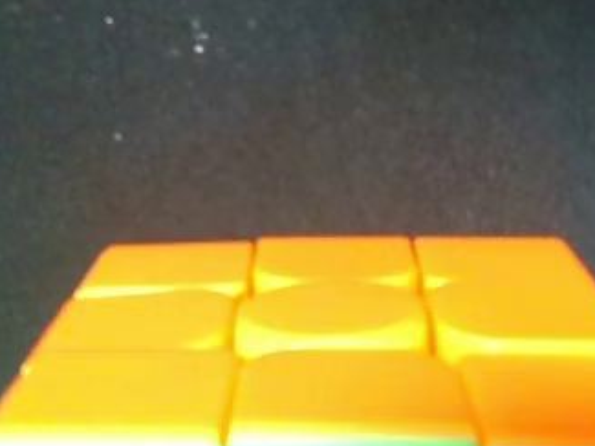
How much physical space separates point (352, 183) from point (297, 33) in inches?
0.77

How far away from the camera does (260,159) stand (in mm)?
137

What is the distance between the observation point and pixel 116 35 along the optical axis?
0.436ft

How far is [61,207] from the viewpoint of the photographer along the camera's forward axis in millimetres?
138

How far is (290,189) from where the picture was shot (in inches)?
5.41

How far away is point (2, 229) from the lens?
139 millimetres

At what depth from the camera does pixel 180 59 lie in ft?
0.438

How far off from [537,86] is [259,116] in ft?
0.111

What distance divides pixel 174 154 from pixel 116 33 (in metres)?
0.016

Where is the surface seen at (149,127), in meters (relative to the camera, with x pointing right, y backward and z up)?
(-0.018, -0.135, 0.012)

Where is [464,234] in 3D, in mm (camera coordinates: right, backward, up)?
(21, -139, -1)

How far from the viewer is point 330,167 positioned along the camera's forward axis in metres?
0.137

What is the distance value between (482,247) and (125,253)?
41 millimetres

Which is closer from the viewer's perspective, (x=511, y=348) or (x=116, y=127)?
(x=511, y=348)

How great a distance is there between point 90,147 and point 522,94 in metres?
0.053

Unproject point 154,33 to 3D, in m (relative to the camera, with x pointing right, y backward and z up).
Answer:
(-0.017, -0.133, 0.023)

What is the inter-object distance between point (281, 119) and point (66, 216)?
0.029 m

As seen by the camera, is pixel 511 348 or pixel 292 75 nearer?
pixel 511 348

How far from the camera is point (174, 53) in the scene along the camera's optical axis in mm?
133

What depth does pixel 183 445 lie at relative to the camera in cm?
8.2

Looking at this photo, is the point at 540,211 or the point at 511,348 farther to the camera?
the point at 540,211
